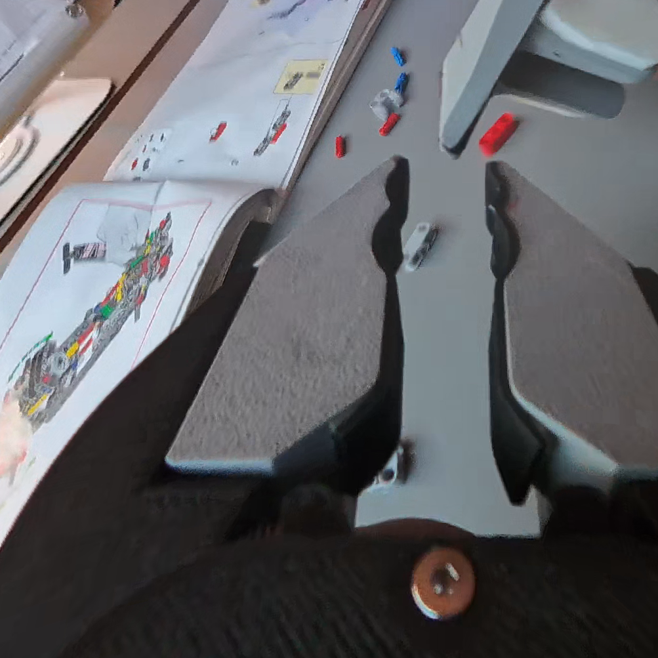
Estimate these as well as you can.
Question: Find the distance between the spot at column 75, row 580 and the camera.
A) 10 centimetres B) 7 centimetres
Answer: B)

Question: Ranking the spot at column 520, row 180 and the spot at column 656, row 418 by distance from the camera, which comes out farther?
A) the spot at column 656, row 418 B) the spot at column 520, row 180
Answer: B)

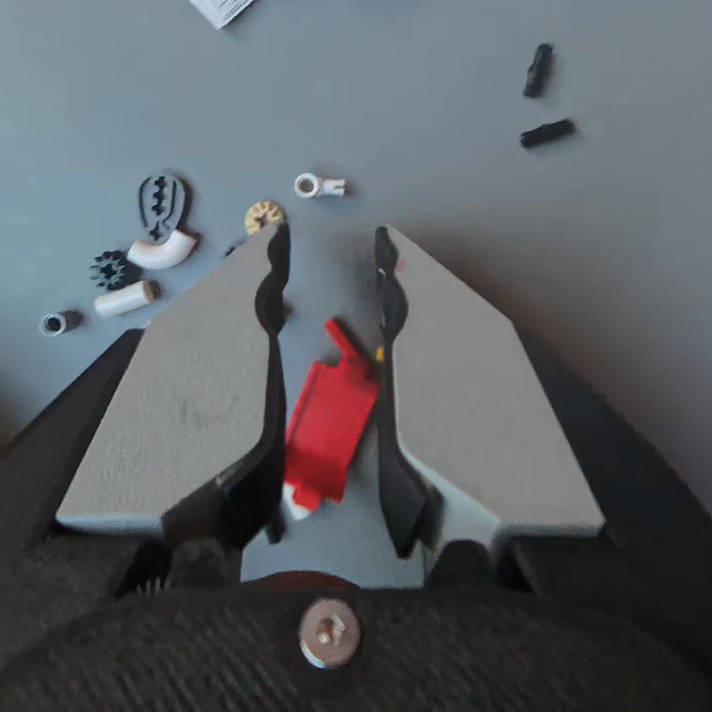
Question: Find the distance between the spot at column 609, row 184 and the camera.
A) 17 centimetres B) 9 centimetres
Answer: A)

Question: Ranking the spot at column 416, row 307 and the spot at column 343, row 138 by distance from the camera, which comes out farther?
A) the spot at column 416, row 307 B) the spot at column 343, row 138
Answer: B)

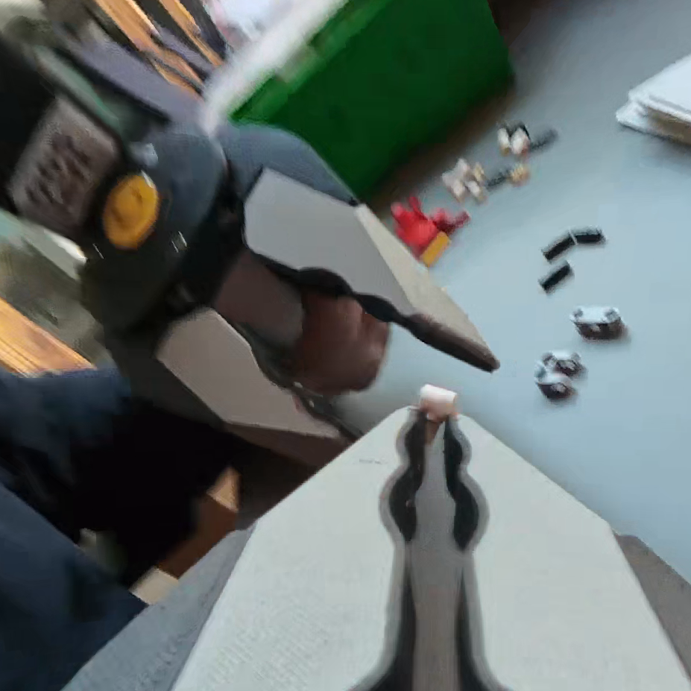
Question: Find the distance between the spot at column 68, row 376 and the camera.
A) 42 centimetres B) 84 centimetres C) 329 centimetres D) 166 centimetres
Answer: A)

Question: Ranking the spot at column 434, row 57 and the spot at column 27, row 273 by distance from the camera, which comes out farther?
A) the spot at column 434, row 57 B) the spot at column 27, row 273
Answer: B)

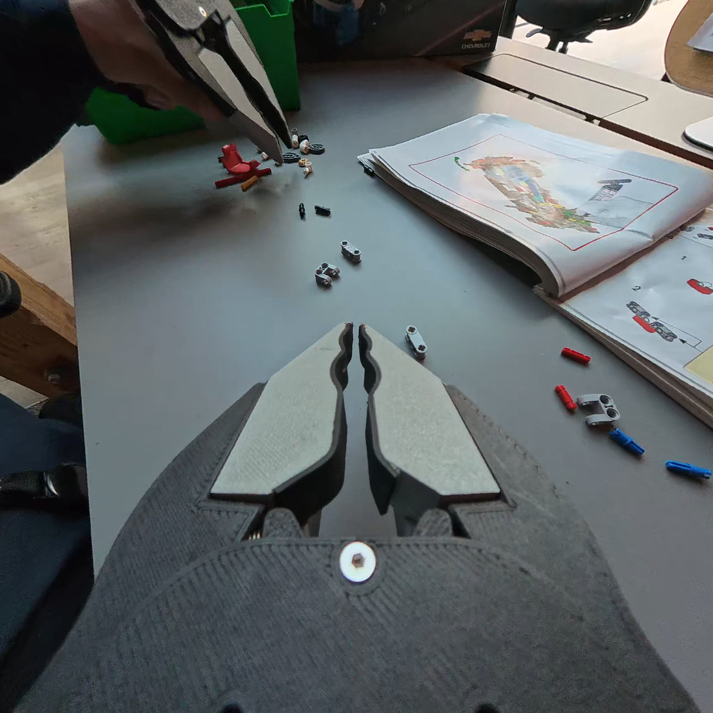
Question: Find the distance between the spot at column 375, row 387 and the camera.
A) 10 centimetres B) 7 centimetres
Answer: A)

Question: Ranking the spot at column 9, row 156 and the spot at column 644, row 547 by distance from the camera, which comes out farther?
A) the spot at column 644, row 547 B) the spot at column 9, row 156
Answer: B)

